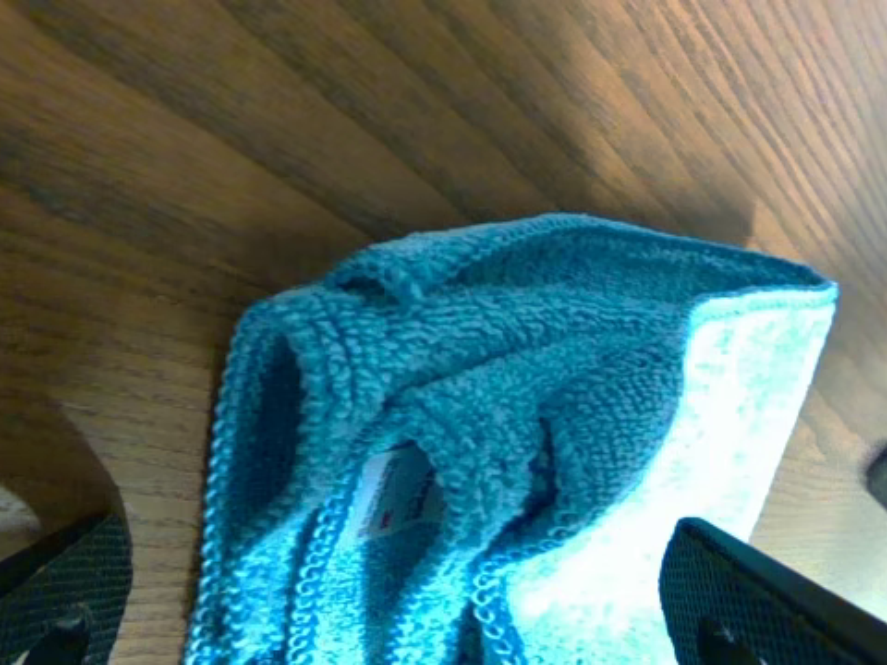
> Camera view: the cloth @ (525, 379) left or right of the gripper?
Hmm, right.
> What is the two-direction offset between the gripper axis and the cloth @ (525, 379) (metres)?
It's 0.023m to the right and 0.023m up.
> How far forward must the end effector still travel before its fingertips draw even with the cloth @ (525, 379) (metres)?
That'd be 0.013m.
